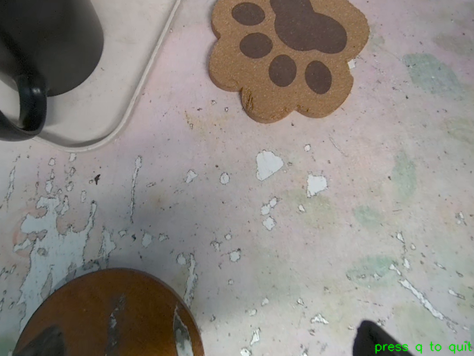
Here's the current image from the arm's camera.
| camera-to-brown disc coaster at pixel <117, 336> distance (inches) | 7 |
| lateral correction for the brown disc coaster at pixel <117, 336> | left |
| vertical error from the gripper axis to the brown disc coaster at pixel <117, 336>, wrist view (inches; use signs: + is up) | -3 |
